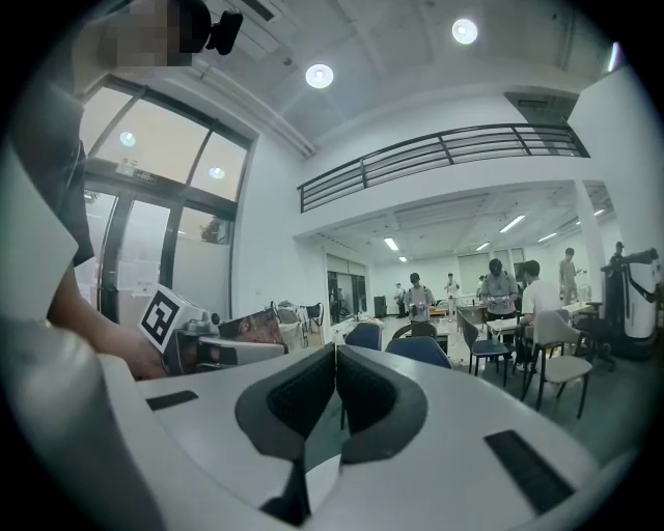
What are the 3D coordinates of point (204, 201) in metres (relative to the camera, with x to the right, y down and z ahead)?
(-2.280, -1.156, 2.197)

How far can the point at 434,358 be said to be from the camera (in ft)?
2.651

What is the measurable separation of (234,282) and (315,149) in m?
4.081

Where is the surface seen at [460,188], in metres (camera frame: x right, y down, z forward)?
(1.941, -1.212, 1.878)

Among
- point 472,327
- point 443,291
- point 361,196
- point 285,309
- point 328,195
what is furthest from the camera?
point 443,291

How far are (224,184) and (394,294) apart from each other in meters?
7.290

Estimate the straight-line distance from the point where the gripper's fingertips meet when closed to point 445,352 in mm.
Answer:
2651

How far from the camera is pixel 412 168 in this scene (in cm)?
248.7

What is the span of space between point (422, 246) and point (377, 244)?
1.906 metres

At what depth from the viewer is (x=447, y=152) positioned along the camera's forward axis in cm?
207.4

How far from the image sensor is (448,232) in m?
4.062

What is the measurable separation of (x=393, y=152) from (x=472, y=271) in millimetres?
6328

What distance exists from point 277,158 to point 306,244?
7.613ft

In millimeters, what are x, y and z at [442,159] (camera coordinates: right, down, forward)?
(1946, -1935, 2150)

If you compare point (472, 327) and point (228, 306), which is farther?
point (228, 306)

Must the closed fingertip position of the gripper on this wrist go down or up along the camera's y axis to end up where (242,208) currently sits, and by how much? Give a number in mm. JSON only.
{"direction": "up", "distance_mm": 1130}

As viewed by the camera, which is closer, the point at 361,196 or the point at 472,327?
the point at 472,327

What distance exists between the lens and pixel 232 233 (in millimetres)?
2683

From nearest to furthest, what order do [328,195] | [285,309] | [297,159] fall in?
1. [285,309]
2. [328,195]
3. [297,159]

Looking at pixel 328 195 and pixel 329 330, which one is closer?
pixel 328 195

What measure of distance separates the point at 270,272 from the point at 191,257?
1435 mm

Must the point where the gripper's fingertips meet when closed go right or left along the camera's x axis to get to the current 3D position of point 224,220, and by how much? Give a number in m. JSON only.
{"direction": "left", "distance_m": 2.081}

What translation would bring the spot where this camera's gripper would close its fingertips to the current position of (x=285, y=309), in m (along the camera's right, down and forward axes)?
(-0.754, 0.624, 2.277)

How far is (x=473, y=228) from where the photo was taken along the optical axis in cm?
360.8

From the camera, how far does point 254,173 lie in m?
2.770

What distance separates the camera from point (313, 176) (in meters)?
3.722

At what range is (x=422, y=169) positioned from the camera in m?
2.382
